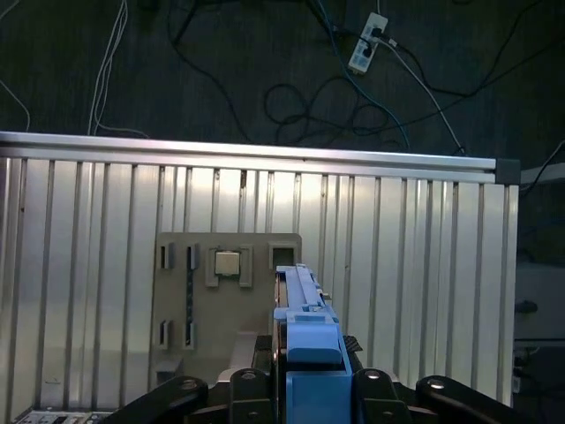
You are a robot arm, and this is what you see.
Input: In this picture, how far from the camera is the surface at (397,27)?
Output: 138.9 centimeters
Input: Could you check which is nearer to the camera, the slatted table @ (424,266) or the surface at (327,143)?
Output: the slatted table @ (424,266)
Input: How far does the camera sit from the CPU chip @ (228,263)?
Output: 49.1 centimeters
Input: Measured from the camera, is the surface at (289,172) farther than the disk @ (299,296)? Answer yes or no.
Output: yes
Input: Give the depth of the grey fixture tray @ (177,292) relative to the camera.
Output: 49.7 centimeters
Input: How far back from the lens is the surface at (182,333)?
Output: 48.0 centimeters
